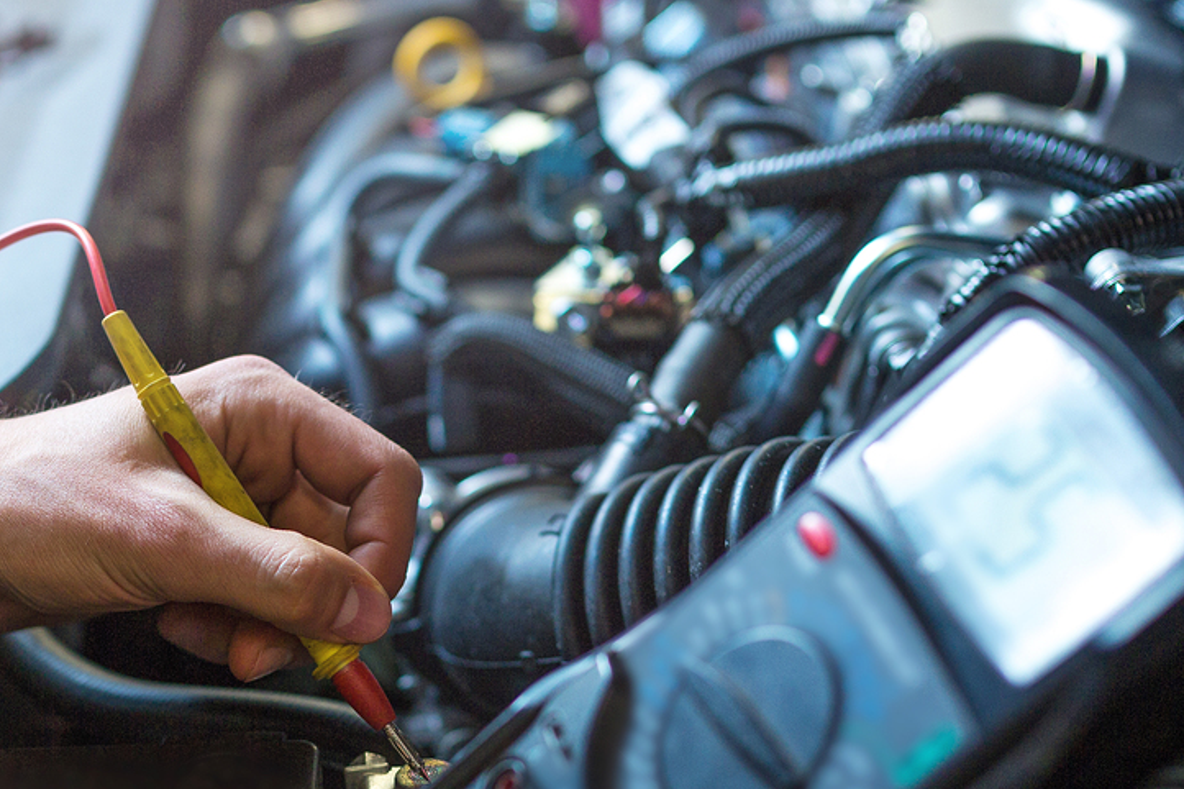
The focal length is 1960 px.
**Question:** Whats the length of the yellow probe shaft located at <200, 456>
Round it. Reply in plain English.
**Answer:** Estimated 0.10 m.

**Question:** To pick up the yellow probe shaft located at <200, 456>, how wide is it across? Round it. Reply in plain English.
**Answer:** My estimate is 0.01 m.

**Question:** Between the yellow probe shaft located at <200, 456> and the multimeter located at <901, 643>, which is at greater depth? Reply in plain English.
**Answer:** The yellow probe shaft.

